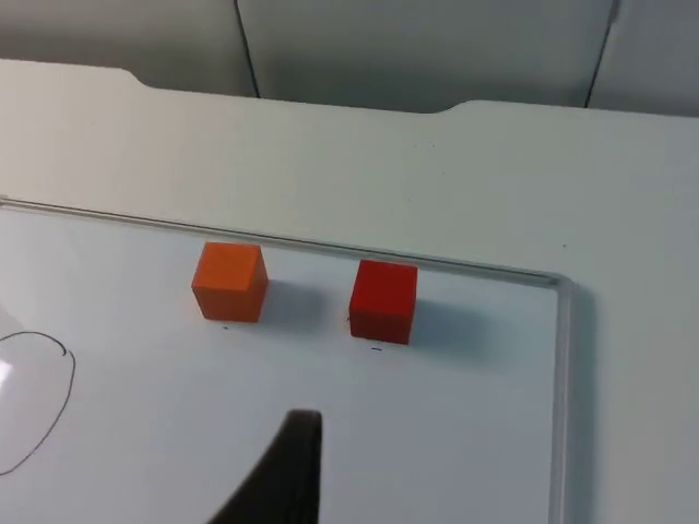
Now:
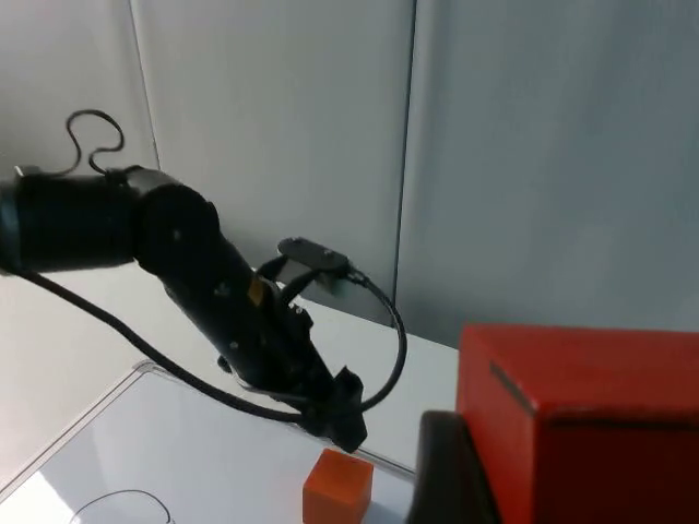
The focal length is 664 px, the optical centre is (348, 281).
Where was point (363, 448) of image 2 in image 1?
[252, 231]
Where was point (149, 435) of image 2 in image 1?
[18, 276]
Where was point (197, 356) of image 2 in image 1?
[47, 182]
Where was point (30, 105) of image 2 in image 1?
out of view
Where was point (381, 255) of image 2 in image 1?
[223, 18]
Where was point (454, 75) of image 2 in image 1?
out of view
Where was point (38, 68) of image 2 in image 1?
out of view
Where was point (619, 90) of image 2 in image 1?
out of view
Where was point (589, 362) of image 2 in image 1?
on the gripper
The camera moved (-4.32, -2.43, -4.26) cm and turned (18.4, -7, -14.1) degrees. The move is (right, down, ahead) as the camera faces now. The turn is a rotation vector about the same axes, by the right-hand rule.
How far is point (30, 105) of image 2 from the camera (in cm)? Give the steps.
Match in image 1: out of view, so can't triangulate
Depth by eye ≈ 107.6 cm
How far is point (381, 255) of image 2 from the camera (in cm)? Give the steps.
Match in image 1: (223, 18)
Lens distortion: small
Without the rotation = (223, 18) rotated by (-18.4, 7, 14.1) degrees = (348, 233)
Disparity in x = 348 − 381 = -33 px
Pixels from centre = 348 − 348 = 0 px
Depth = (focal length × move right − pixels from centre × move ahead) / disparity = (664 × (-4.32) − 0 × (-4.26)) / (-33) = (-2868.48 − 0) / (-33) = -2868.48 / (-33) = 86.9 cm
